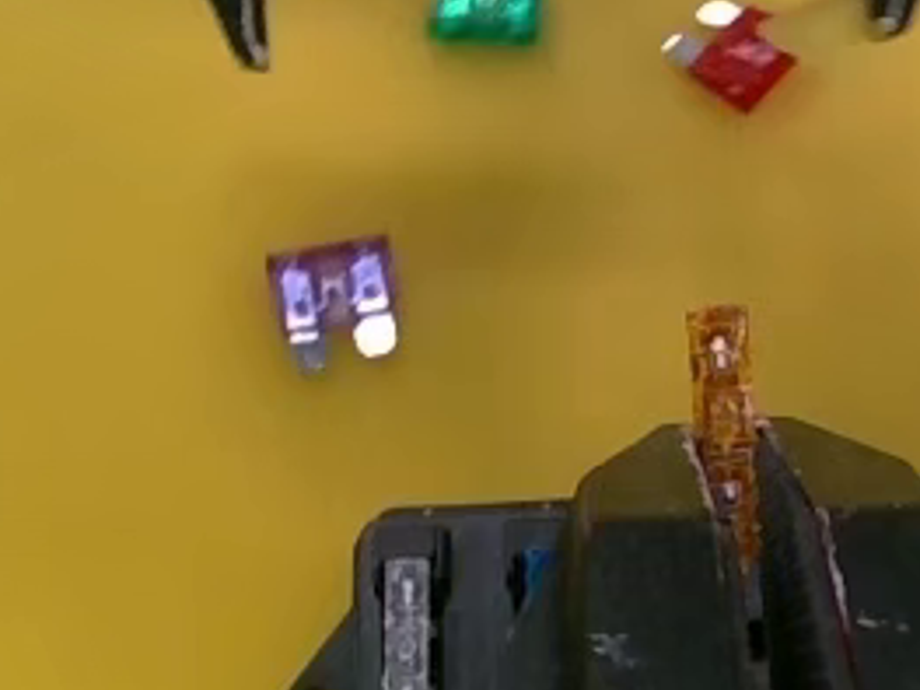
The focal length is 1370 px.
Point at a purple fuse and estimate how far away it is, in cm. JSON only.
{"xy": [337, 285], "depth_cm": 20.1}
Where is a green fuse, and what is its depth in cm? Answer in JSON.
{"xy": [484, 5], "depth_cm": 22.4}
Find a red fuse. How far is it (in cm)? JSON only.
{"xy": [732, 57], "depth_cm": 22.1}
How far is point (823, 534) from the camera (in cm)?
7.5
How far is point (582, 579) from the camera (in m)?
0.072
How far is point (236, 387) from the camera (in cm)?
19.6
